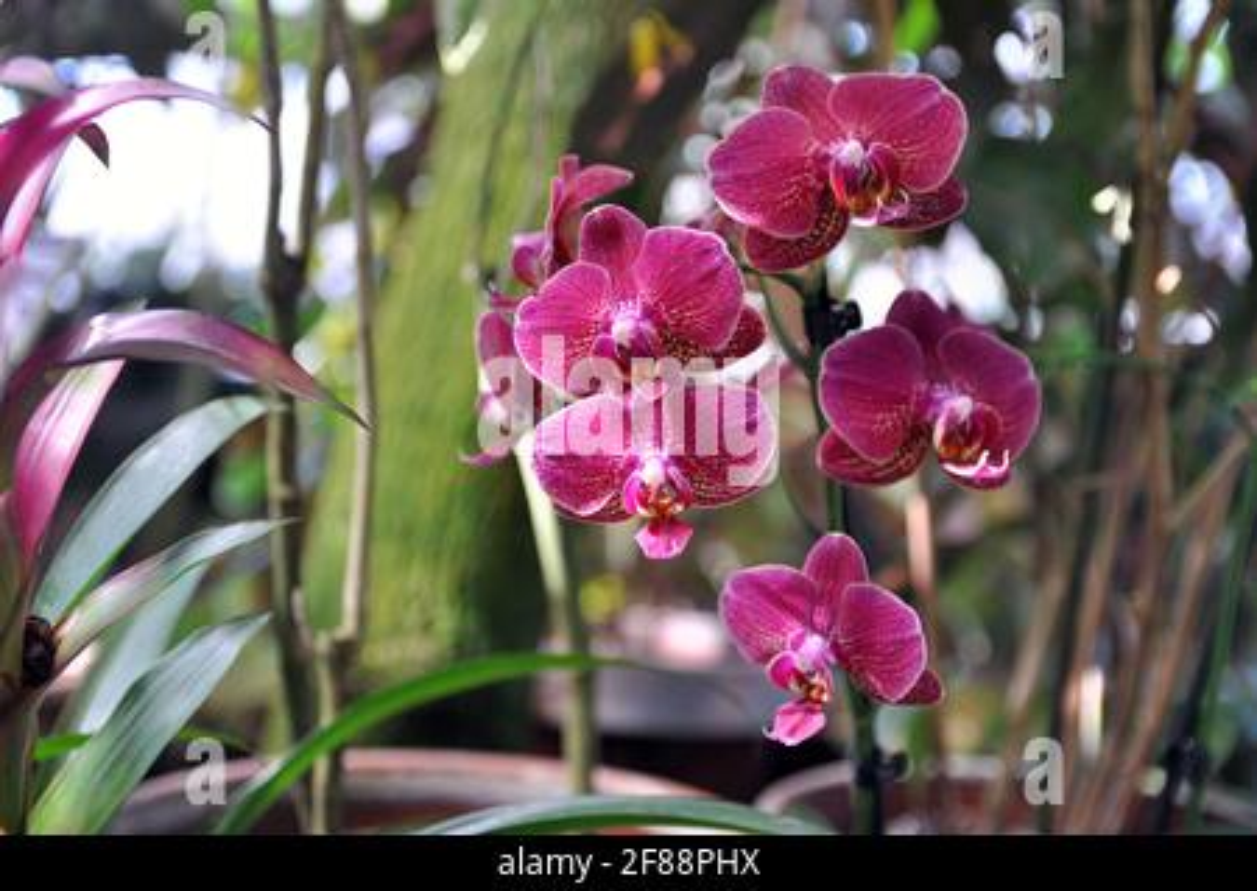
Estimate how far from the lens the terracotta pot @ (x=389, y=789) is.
106.4 cm
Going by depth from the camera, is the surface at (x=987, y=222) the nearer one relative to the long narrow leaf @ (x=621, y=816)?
no
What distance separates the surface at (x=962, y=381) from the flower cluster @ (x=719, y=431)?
8.6 cm
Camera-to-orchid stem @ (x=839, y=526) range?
74.9 cm
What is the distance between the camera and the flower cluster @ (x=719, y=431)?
69.9 cm
